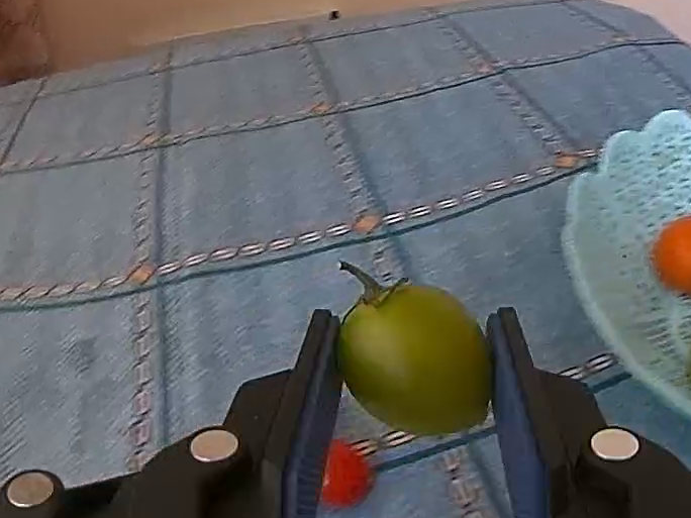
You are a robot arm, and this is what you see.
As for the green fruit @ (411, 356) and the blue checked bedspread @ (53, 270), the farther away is the blue checked bedspread.
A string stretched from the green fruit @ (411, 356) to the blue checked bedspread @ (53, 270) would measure 283 millimetres.
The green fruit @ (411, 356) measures 28 millimetres across.
